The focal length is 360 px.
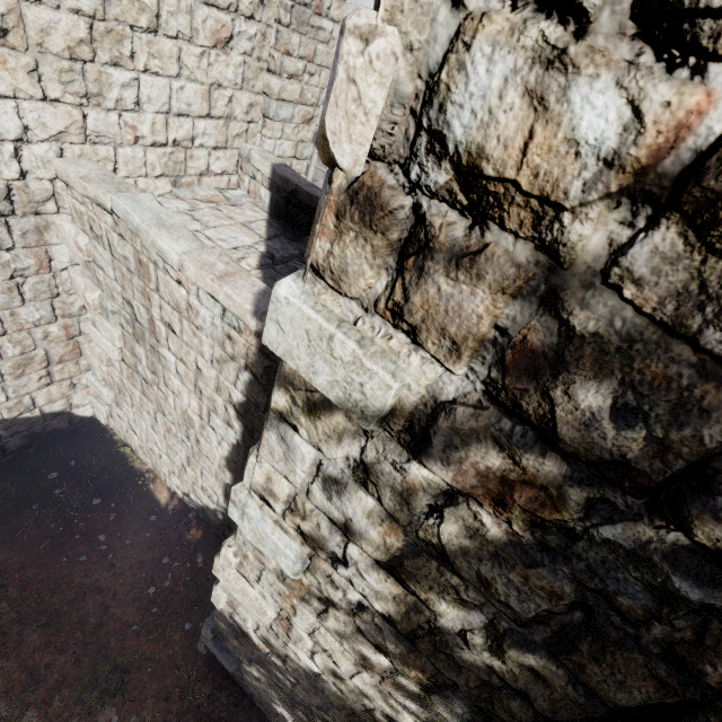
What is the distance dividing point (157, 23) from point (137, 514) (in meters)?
8.02

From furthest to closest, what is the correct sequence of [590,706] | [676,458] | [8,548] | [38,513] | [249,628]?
[38,513] > [8,548] > [249,628] > [590,706] > [676,458]

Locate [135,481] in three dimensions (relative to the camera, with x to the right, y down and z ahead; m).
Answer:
(-4.65, 2.48, 7.46)

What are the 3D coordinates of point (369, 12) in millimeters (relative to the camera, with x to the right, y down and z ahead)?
(21, -846, 878)

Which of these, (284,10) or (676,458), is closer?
(676,458)

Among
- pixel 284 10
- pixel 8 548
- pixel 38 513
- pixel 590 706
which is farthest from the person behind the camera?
pixel 38 513

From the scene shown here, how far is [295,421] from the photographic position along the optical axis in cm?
176

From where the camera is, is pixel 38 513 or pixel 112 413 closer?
pixel 38 513

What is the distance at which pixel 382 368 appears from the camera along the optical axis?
1.23m

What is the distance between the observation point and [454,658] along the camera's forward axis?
73.0 inches

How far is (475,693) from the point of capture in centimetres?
188

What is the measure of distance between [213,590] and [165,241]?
3.79m

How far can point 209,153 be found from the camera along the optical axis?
6.50m

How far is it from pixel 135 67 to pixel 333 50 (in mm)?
3630

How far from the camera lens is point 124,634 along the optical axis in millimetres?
5777

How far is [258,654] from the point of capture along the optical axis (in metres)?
4.10

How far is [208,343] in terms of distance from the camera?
4371 mm

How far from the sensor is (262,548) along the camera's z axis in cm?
255

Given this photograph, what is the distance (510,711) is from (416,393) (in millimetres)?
1767

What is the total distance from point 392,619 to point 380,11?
2586mm

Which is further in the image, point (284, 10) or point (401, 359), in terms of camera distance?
point (284, 10)

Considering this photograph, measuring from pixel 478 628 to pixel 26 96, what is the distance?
22.4ft

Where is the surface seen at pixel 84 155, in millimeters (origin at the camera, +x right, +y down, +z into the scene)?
(-3902, -2901, 5086)
